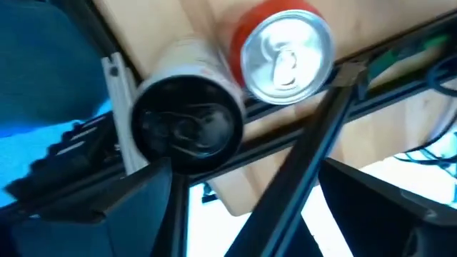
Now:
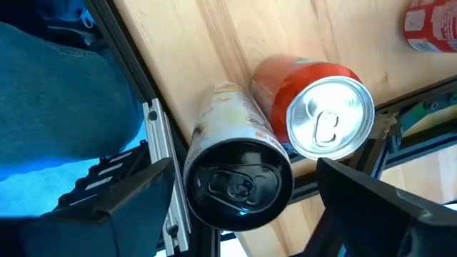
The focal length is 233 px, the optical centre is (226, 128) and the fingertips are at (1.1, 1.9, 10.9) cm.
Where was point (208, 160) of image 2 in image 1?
[151, 102]
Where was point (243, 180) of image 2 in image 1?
[191, 123]
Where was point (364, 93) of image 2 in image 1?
[323, 30]
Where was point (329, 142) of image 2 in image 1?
[288, 85]
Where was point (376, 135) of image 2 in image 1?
[343, 83]
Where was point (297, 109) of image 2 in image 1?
[253, 50]
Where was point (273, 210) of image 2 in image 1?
[226, 151]
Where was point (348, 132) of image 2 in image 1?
[308, 73]
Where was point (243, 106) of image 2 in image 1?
[198, 50]
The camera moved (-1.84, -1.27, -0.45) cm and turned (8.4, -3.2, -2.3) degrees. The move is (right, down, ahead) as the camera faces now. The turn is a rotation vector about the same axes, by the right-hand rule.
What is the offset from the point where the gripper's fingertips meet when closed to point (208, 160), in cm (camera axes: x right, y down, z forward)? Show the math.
Match in image 1: (151, 102)
Lens distortion: small
Corrected for the turn = (151, 102) rotated by (-8.4, 3.2, 2.3) degrees = (166, 134)
Shift in x = 166 - 208 = -42 px
Pixels from centre = 166 - 226 = -60 px
Depth = (focal length * move right - pixels from centre * move ahead) / shift = (233 * (-1.84) - (-60) * (-0.45)) / (-42) = (-428.72 - 27) / (-42) = -455.72 / (-42) = 10.9 cm
Right of the camera = (x - centre x) * depth / focal length = (208 - 226) * 10.9 / 233 = -0.8 cm
Down from the camera = (y - centre y) * depth / focal length = (160 - 128) * 10.9 / 233 = 1.5 cm
From the fingertips = (right, down, depth) - fingertips = (-0.8, 1.5, 10.9) - (1.1, 1.9, 10.9) = (-1.9, -0.4, 0.0) cm
Between the fingers? yes
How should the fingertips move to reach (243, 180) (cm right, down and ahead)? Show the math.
Match in image 1: (191, 123)
Lens distortion: small
Corrected for the turn = (191, 123) rotated by (-8.4, 3.2, 2.3) degrees = (204, 156)
Shift in x = 204 - 243 = -39 px
Pixels from centre = 204 - 226 = -22 px
Depth = (focal length * move right - pixels from centre * move ahead) / shift = (233 * (-1.84) - (-22) * (-0.45)) / (-39) = (-428.72 - 9.9) / (-39) = -438.62 / (-39) = 11.2 cm
Right of the camera = (x - centre x) * depth / focal length = (243 - 226) * 11.2 / 233 = 0.8 cm
Down from the camera = (y - centre y) * depth / focal length = (180 - 128) * 11.2 / 233 = 2.5 cm
From the fingertips = (right, down, depth) - fingertips = (0.8, 2.5, 11.2) - (1.1, 1.9, 10.9) = (-0.3, 0.6, 0.3) cm
Between the fingers? yes
